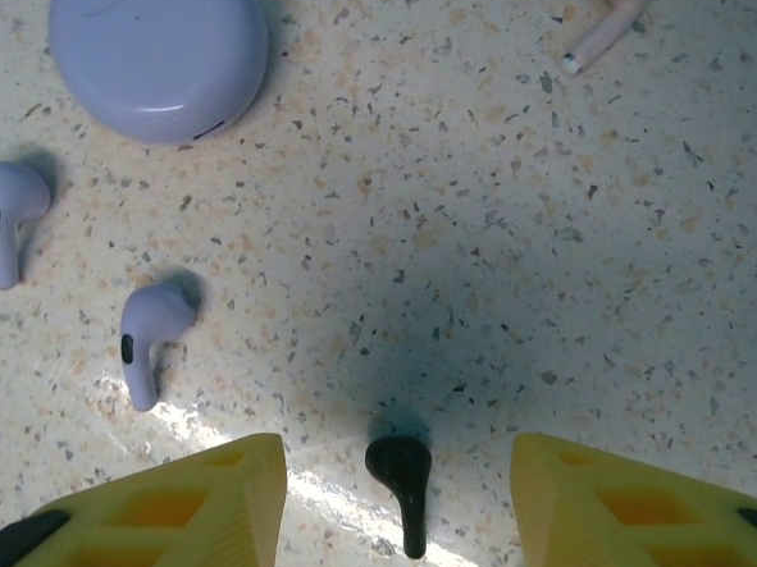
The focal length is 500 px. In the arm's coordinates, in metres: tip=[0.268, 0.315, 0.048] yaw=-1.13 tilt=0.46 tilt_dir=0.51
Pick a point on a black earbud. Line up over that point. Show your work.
Black earbud: at (405, 479)
Where the gripper would land: (401, 406)
Error right in the picture ~ 0.001 m
Error up in the picture ~ -0.017 m
Picture right, in the arm's axes = (cos(yaw), sin(yaw)) = (cos(-1.13), sin(-1.13)) = (0.427, -0.904)
Picture up, in the arm's axes = (-sin(yaw), cos(yaw)) = (0.904, 0.427)
Move = error right * picture right + error up * picture up = 0.001 * (0.427, -0.904) + (-0.017) * (0.904, 0.427) = (-0.015, -0.008) m
New position = tip + move = (0.268, 0.315) + (-0.015, -0.008) = (0.253, 0.307) m
Length of the move = sqrt((-0.015)**2 + (-0.008)**2) = 0.017 m
Lined up to begin with (within 0.02 m)? 0.017 < 0.02, so yes
